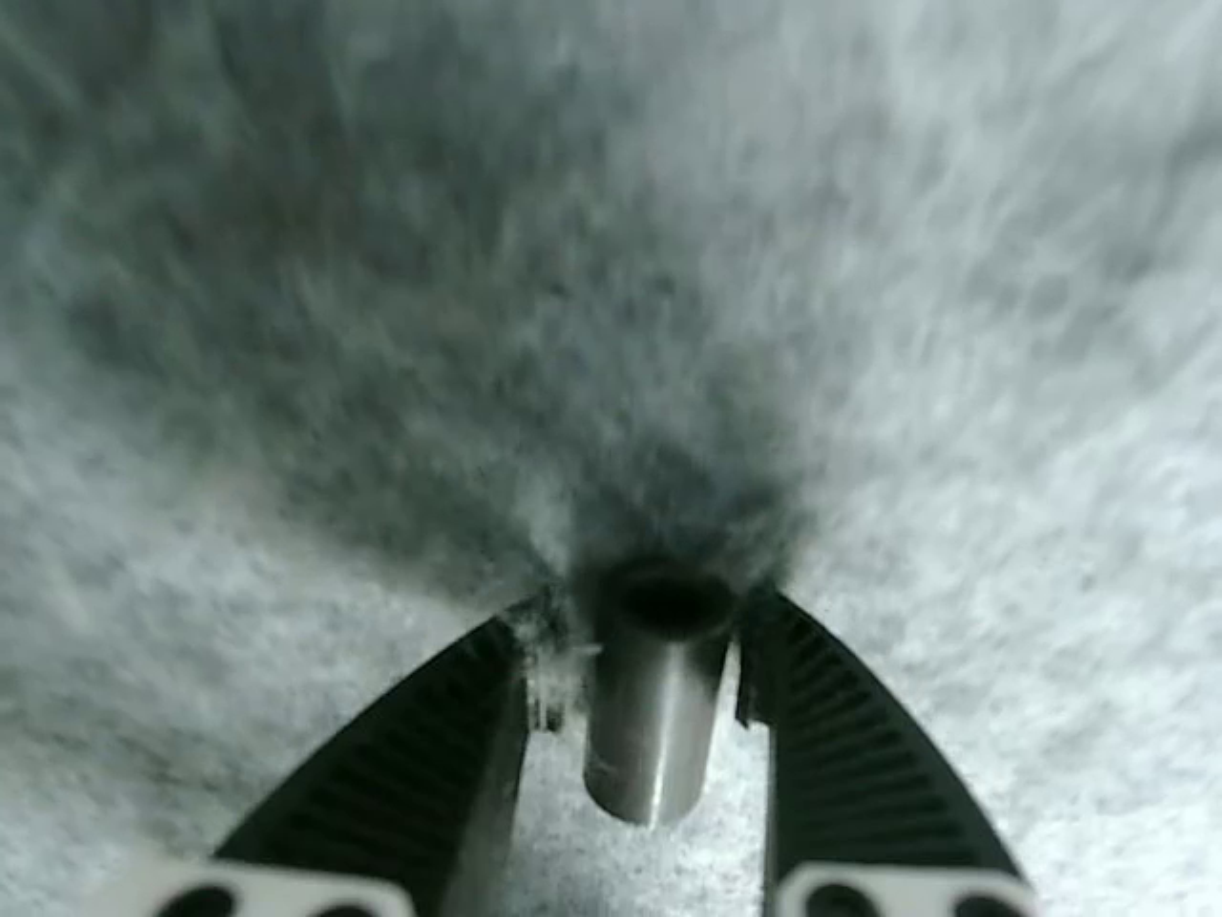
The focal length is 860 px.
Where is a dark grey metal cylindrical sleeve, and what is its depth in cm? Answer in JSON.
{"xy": [663, 619], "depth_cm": 10.8}
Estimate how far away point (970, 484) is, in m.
0.109
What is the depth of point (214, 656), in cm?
12.7
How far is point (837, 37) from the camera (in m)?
0.085
